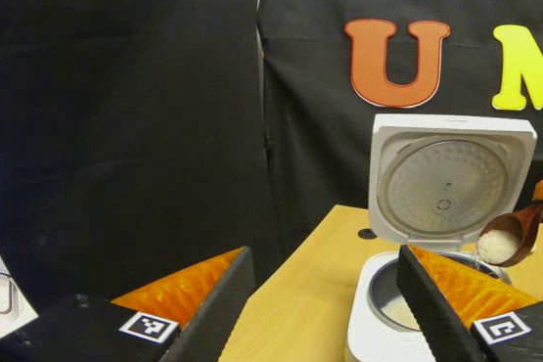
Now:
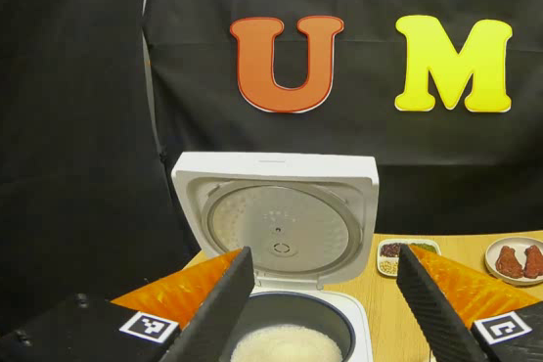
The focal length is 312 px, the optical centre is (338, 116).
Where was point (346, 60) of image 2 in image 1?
[450, 61]
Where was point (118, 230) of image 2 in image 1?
[213, 214]
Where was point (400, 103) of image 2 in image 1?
[496, 102]
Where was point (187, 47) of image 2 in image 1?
[301, 42]
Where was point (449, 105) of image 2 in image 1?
[537, 105]
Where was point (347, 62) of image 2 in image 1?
[451, 63]
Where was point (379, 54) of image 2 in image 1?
[478, 58]
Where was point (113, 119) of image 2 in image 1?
[224, 104]
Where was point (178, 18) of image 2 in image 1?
[292, 15]
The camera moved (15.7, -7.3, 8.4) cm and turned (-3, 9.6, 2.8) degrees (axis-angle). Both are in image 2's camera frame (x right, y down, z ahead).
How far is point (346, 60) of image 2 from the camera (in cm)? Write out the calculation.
In image 1: (450, 61)
Lens distortion: too large to triangulate
Depth: about 81.6 cm
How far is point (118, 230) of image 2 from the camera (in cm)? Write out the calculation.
In image 1: (213, 214)
Lens distortion: too large to triangulate
Depth: about 68.9 cm
